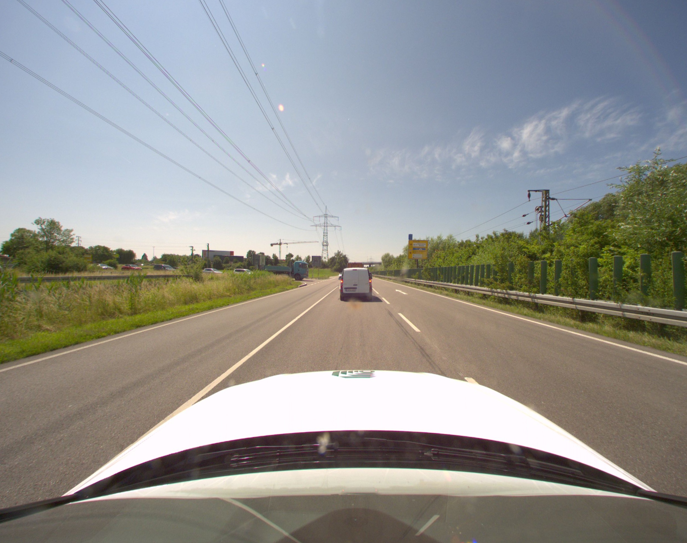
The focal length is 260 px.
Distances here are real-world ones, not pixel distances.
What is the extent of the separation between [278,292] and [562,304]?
17452mm

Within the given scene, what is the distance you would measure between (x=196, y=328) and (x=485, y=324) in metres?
8.26

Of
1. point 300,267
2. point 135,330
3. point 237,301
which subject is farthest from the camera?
point 300,267

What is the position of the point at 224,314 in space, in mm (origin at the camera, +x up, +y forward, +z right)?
(-1598, 10016, -4481)

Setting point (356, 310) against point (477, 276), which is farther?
point (477, 276)

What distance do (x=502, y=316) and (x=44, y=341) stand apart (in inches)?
472

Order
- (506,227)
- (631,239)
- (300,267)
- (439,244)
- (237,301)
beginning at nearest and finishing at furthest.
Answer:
(631,239) → (237,301) → (506,227) → (439,244) → (300,267)

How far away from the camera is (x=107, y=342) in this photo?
6.14 metres

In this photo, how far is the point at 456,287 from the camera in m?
16.8

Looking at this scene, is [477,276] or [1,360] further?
[477,276]

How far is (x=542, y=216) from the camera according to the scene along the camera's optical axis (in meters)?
22.3

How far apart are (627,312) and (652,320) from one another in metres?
0.52

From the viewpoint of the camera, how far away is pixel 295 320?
8.48 m

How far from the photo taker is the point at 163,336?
22.0 feet

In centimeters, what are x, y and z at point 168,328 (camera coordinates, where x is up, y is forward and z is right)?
(-158, 754, -492)

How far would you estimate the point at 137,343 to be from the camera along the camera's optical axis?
19.7 ft

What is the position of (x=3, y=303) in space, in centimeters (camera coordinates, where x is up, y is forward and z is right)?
(-85, 735, -917)

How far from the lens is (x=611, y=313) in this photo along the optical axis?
652cm

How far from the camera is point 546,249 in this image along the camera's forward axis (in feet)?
42.9

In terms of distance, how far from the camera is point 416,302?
13193mm

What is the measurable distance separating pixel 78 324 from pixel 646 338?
14.8 m

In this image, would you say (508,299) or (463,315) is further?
(508,299)

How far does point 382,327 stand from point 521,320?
14.5 feet
